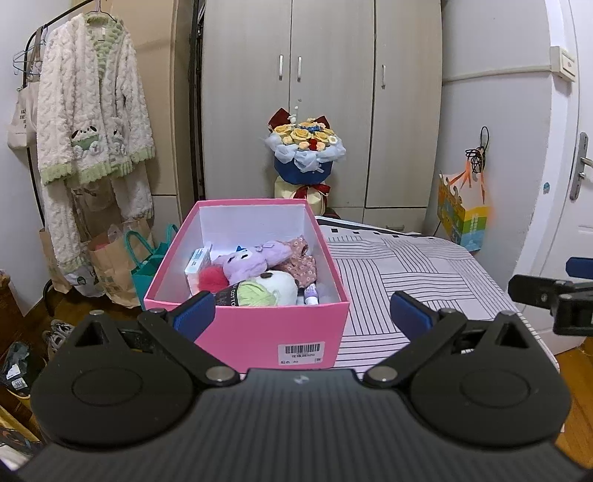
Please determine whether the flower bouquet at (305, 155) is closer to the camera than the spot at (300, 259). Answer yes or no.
No
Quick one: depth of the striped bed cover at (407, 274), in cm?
48.1 centimetres
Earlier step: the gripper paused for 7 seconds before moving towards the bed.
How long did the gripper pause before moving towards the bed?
It paused for 7 seconds.
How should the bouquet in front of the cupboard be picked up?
Hold it gently by its wrapped base so that the blooms aren't crushed.
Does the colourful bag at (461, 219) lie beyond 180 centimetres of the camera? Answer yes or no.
No
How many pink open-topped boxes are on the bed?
Just one
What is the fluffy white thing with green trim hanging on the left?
It is a fluffy jacket or pyjama top on a hanger.
